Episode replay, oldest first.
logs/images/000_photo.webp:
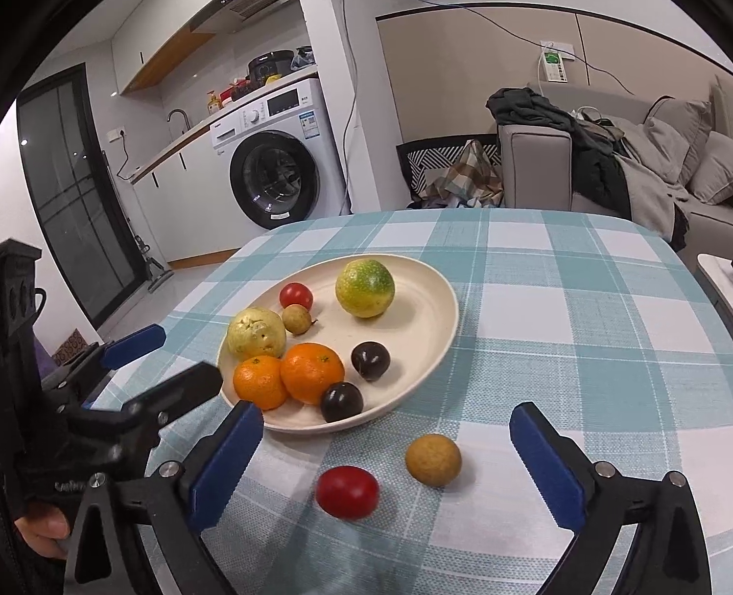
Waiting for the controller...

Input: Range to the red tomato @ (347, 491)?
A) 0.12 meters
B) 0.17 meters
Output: A
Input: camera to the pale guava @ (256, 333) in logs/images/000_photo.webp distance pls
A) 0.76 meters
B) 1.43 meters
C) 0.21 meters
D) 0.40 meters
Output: C
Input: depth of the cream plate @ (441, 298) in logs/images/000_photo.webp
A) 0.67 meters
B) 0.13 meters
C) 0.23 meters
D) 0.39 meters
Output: C
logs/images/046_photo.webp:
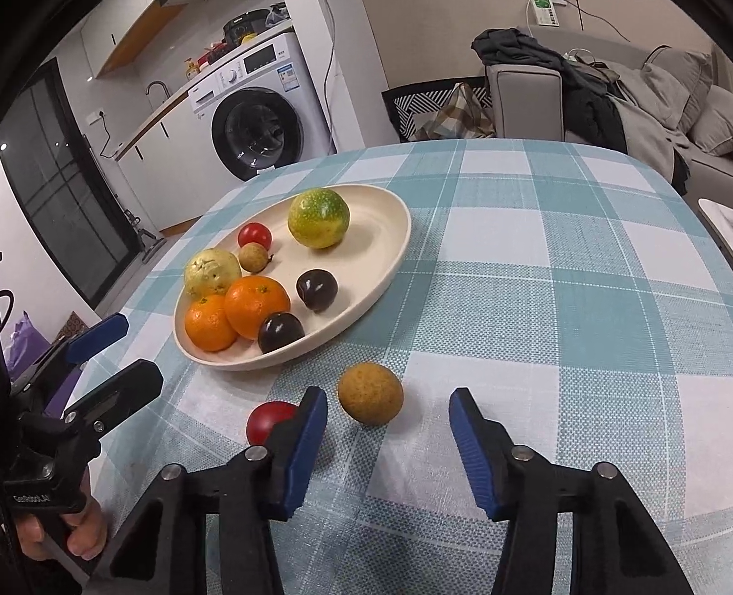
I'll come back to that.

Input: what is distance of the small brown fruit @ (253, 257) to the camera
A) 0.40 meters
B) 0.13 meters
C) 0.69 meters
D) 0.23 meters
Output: D
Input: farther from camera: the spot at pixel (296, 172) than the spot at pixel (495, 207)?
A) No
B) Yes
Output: B
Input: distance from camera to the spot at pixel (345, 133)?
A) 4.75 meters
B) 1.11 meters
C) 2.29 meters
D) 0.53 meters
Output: B
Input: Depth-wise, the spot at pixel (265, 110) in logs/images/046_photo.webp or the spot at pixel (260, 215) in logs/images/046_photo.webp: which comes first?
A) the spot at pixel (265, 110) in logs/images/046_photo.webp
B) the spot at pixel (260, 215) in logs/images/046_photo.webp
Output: B
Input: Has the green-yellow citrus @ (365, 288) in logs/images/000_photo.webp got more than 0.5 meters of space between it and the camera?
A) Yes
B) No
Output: B
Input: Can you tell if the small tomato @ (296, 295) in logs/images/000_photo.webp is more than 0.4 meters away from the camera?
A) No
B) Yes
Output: A
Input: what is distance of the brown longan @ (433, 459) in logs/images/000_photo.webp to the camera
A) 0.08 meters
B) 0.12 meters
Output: B
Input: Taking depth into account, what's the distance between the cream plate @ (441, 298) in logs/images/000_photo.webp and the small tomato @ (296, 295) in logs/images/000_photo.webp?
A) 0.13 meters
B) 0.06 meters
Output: A
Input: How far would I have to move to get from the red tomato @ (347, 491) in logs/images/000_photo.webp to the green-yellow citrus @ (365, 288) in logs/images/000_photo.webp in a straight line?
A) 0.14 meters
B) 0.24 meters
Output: A
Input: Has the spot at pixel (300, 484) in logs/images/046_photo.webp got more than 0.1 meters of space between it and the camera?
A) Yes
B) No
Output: B
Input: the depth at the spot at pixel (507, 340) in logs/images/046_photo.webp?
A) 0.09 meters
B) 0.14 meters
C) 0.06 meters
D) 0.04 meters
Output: B
